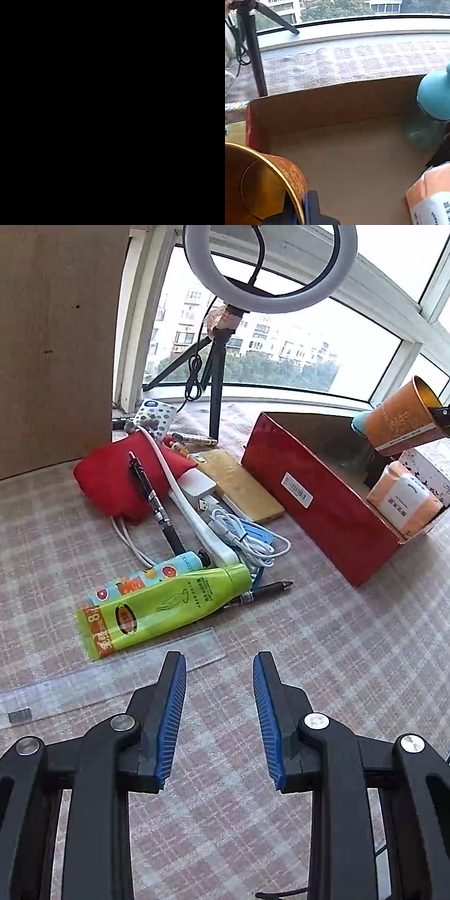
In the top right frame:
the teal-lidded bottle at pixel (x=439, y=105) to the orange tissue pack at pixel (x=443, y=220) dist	0.13 m
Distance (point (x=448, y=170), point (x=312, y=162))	0.19 m
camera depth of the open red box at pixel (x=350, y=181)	0.33 m
